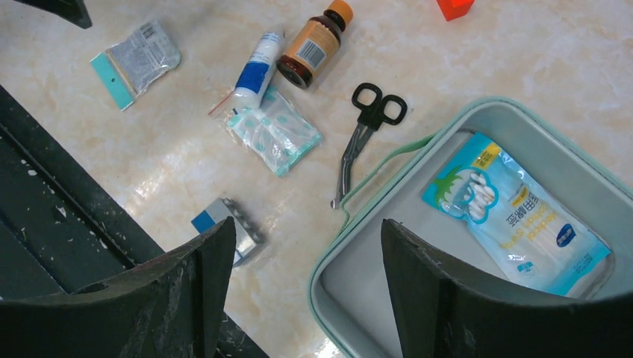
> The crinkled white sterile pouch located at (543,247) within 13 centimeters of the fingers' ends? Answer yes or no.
No
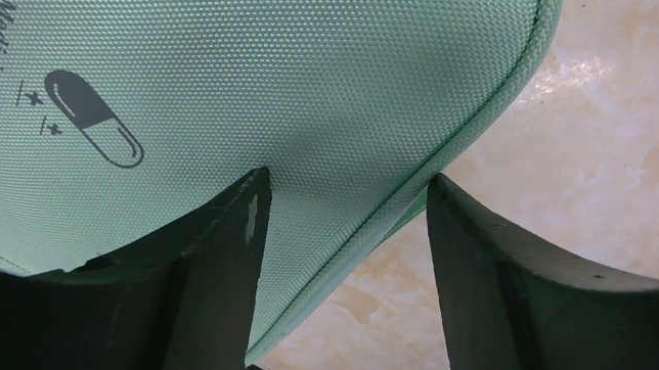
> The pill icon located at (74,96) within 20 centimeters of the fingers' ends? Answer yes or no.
Yes
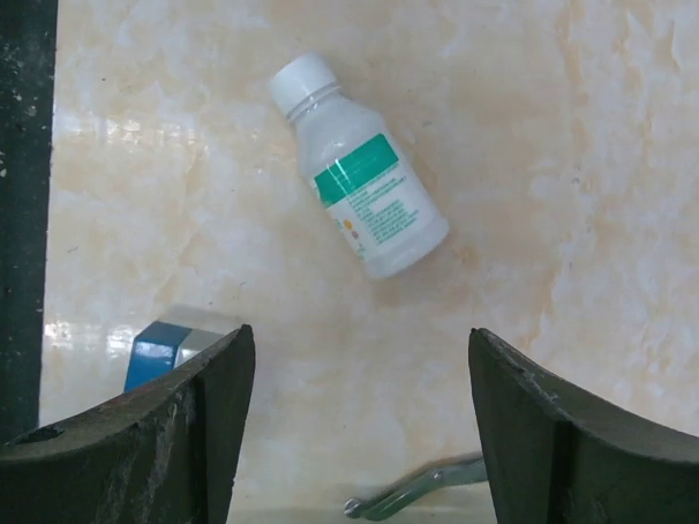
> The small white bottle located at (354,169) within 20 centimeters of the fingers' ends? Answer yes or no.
Yes
